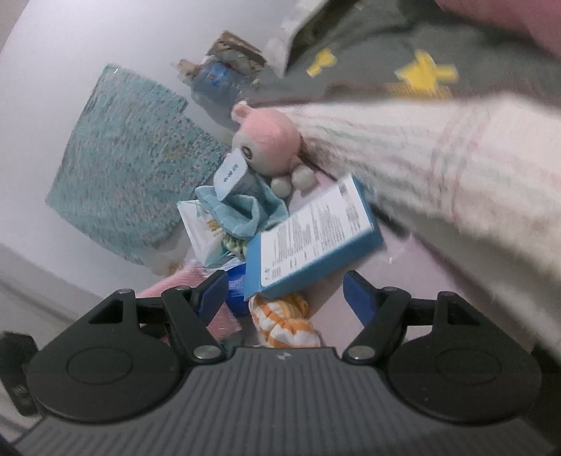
How far off is the point at (310, 180) from whoever took this picture in inches? Roughly is fine.
Answer:
Depth: 10 in.
how far away is the point at (310, 180) from the point at (416, 268)
Measure in inches. Roughly is fine.
Answer:
6 in
From where this photo was taken, how far away is the point at (269, 25) in inches? Roughly is fine.
Answer:
Looks like 59 in.
is the point at (113, 186) closer than 30 in to the camera
Write 1 for yes and 0 for no.
Answer:
0
So how far away from us is the point at (344, 239) in this picture in inches? Roughly is fine.
Answer:
I'd estimate 7 in.
Depth check: is the point at (416, 268) in front of the point at (296, 52) from the camera's point of view? Write 1 for yes and 0 for no.
Answer:
1
What's the camera depth reading for the point at (168, 39) in inches? Roughly is fine.
Answer:
About 54 in.
